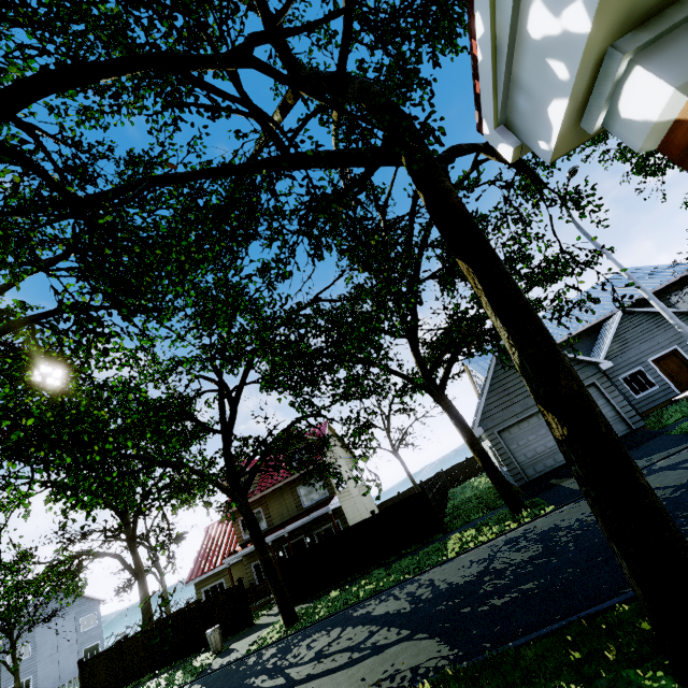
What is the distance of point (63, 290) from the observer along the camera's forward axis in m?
5.27

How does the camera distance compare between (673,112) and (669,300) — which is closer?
(673,112)

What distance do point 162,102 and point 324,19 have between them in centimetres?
365

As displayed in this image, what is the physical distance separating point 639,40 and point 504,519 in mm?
14994

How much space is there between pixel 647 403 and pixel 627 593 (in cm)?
1872

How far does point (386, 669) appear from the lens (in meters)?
6.75

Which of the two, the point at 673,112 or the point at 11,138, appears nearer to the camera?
the point at 673,112

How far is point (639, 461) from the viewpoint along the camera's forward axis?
11844 mm

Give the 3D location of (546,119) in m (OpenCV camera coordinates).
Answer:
(0.55, -0.60, 0.93)

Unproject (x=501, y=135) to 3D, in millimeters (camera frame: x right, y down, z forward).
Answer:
(501, -661, 1094)

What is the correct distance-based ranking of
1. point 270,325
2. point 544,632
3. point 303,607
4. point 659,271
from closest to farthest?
point 544,632 → point 270,325 → point 303,607 → point 659,271

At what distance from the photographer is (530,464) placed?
52.2 ft

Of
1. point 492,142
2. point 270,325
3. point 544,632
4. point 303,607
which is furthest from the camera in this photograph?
point 303,607

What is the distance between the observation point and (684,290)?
22.8m

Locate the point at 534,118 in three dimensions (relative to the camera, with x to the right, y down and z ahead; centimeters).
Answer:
(54, -63, 97)

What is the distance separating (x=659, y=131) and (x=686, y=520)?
901cm

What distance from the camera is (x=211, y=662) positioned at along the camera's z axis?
14.5 meters

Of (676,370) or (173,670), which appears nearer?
(173,670)

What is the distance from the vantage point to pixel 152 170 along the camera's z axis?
14.2 metres

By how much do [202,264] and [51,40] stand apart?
4293mm

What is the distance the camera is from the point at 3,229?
28.5ft

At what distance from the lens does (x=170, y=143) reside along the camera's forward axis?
13195mm

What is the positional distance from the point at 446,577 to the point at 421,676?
189 inches
